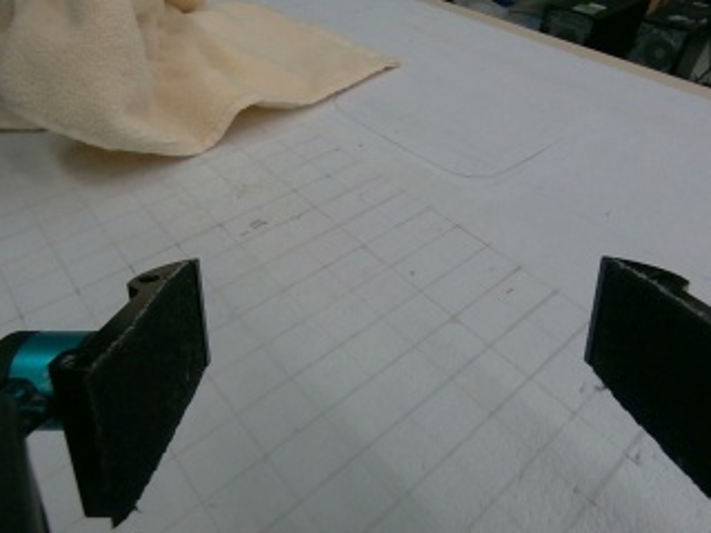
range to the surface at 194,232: 9.3 inches.
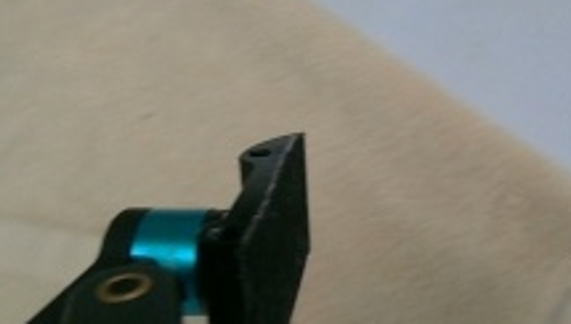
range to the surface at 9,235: 7.4 inches.
